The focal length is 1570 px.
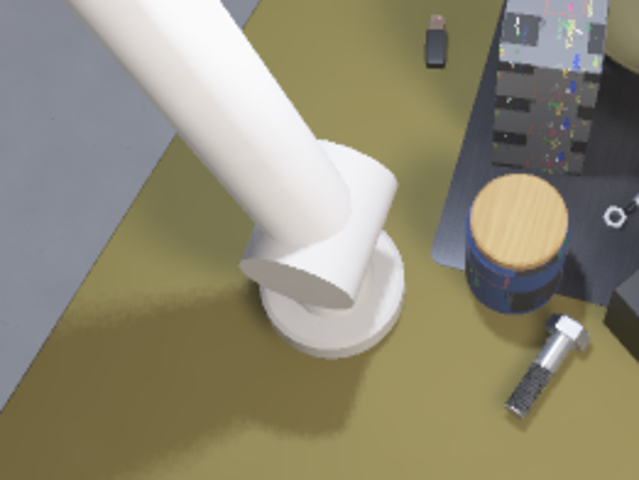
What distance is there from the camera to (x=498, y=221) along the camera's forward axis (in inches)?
44.84

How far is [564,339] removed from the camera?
1.208 metres

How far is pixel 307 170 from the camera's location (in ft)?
3.293

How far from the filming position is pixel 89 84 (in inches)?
89.26

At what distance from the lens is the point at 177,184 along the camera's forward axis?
4.274 feet

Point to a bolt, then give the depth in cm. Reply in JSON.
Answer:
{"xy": [547, 361], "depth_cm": 120.4}

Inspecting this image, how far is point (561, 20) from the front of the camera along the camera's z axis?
1105mm

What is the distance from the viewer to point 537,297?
3.947 ft

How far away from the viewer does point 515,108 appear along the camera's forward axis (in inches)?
46.11
